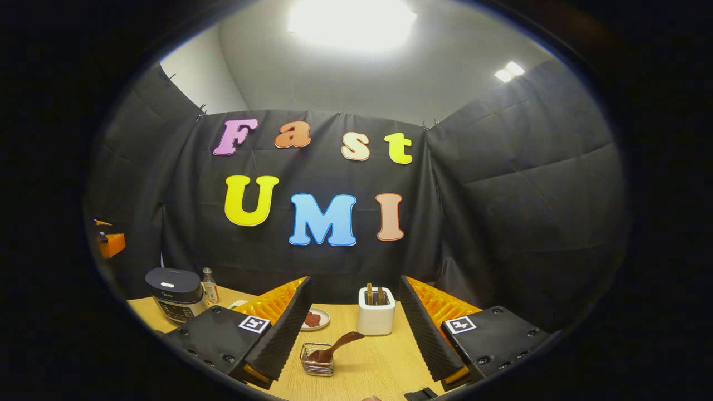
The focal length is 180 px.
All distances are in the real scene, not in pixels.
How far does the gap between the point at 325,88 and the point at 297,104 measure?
2.277ft

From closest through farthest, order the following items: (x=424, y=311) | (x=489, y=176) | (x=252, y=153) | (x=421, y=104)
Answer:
(x=424, y=311) → (x=489, y=176) → (x=252, y=153) → (x=421, y=104)

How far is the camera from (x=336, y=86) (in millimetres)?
2130

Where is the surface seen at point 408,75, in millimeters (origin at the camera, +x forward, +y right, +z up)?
(1709, 655, 1926)

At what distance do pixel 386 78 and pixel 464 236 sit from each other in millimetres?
2372

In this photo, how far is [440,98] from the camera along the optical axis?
79.21 inches

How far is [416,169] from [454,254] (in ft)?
2.258

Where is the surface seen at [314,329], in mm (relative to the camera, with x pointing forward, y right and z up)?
(490, -161, -522)

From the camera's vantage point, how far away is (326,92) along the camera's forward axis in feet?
7.548

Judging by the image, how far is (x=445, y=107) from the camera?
2.186m

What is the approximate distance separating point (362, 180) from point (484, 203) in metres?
0.708

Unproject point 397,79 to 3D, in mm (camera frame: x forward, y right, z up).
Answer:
(1832, 538, 1913)

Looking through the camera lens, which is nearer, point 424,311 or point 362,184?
point 424,311

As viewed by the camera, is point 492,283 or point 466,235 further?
point 466,235

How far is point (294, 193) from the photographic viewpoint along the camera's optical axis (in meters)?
0.955

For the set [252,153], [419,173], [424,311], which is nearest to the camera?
[424,311]

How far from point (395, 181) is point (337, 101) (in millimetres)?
2290

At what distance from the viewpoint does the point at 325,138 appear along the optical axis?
1096 millimetres

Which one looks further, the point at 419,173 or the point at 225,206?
the point at 419,173

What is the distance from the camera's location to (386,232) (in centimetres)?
101.8

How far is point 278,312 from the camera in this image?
0.268ft

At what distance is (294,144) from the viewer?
1.029 meters

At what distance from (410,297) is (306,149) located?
3.611ft
